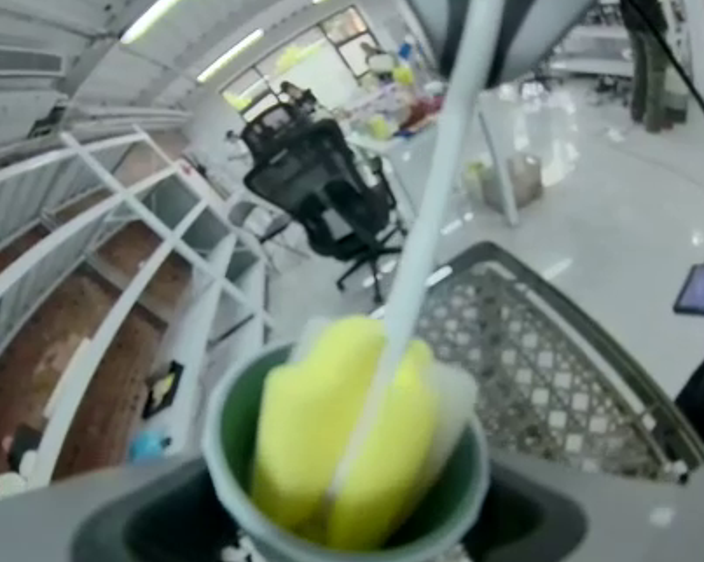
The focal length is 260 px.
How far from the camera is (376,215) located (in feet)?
4.434

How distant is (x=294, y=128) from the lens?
40.03 inches

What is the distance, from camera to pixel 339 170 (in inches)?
45.53

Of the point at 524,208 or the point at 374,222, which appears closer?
the point at 374,222

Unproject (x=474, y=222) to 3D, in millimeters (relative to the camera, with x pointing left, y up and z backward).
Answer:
(-804, 399, -1672)

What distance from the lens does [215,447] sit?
5.3 centimetres

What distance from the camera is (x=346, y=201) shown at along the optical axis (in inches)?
51.65

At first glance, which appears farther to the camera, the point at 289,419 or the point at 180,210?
the point at 180,210

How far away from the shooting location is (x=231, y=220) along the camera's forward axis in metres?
2.361

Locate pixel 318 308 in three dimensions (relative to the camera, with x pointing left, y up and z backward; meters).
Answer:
(0.243, -0.197, -1.911)

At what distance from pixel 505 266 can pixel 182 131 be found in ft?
19.811

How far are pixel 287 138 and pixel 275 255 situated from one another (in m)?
2.167

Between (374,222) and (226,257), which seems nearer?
(374,222)

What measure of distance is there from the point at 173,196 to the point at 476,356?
277.0 cm

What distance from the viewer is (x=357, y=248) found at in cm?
140.4

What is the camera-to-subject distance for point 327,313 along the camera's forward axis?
1.813 m

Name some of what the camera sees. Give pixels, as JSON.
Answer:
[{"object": "thin white stem", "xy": [444, 137]}]

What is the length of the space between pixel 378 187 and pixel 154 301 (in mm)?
1820
